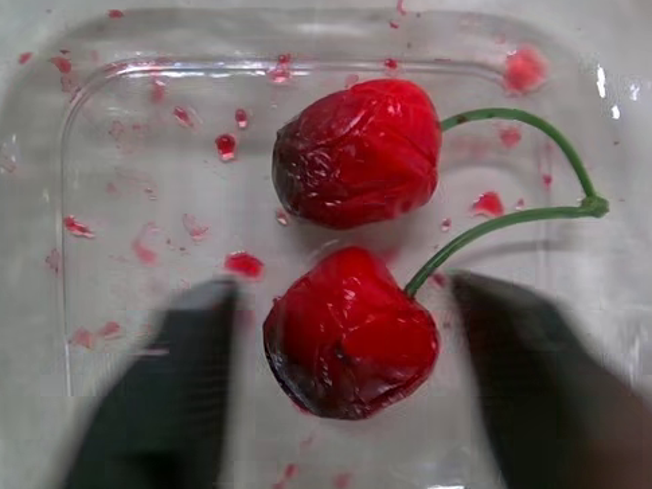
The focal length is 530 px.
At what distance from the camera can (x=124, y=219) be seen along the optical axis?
10.7cm

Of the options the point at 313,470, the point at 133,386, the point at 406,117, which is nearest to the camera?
the point at 133,386

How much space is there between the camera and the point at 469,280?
4.35 inches

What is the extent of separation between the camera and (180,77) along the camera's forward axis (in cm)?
10.6

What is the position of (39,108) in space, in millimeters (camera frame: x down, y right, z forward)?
(-28, -58, 104)

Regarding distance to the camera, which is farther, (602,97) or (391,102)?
(602,97)

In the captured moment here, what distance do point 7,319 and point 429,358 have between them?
0.08 m

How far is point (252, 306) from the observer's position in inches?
4.37

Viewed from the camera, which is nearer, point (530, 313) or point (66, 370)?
point (530, 313)

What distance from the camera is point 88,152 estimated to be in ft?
0.35

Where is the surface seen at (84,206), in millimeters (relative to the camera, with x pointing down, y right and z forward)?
(-8, -50, 106)

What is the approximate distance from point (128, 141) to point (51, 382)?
52mm

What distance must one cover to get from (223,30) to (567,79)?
0.234 ft

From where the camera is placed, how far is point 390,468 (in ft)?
0.37

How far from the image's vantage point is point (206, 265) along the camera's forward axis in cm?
10.9

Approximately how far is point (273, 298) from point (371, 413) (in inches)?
1.29

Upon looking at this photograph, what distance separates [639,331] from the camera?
114 mm

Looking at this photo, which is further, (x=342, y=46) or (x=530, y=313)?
(x=342, y=46)

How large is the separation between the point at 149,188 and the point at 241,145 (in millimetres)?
21

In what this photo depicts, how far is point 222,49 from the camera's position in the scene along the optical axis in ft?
0.35

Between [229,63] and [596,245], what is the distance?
0.09 meters

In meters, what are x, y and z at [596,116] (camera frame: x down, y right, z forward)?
(-0.027, 0.056, 0.112)

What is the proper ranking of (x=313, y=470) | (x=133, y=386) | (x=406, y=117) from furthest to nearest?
(x=313, y=470)
(x=406, y=117)
(x=133, y=386)
